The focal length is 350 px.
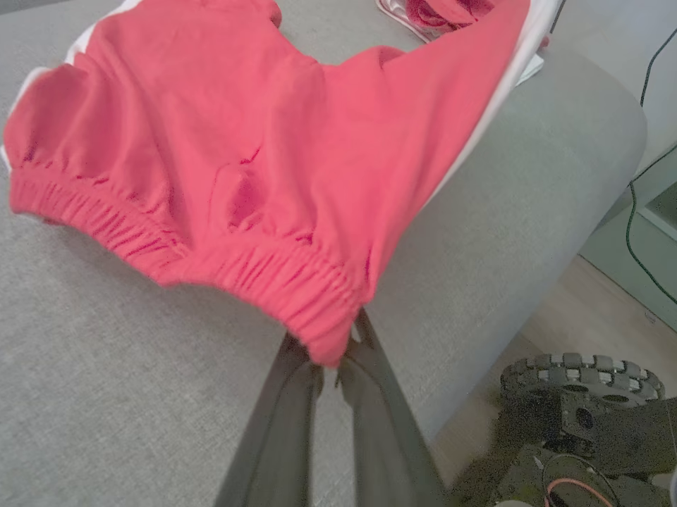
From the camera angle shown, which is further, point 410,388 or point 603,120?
point 603,120

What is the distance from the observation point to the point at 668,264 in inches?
26.38

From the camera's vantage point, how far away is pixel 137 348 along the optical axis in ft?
0.517

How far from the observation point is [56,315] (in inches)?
6.06

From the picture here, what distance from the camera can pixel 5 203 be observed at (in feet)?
0.574

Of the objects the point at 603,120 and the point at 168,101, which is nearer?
the point at 168,101

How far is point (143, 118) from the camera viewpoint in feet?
0.583

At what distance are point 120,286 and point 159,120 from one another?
94 mm

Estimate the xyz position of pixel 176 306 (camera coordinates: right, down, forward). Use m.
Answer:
(-0.082, 0.027, 0.171)

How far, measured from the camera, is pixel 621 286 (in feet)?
2.464

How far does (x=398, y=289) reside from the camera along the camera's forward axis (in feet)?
0.713

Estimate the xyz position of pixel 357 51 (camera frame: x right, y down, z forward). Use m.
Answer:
(0.018, -0.192, 0.334)

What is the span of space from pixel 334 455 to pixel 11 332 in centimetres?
16.2

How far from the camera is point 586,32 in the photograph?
2.520 feet

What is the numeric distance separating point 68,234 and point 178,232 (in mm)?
83

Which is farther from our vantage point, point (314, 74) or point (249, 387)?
point (314, 74)

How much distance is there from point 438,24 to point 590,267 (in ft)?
2.197
